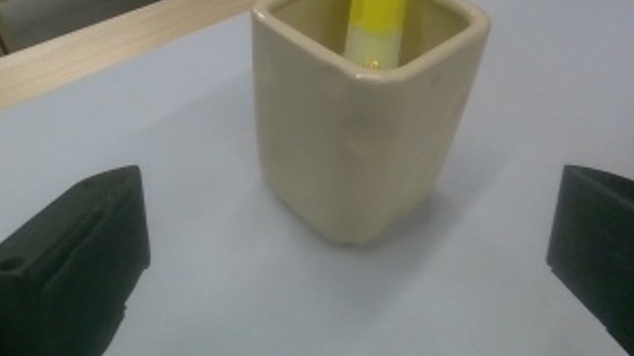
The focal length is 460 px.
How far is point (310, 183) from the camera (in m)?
0.211
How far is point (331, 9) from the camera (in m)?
0.225
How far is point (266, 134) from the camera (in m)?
0.226
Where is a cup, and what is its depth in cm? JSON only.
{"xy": [355, 121], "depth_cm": 17.1}
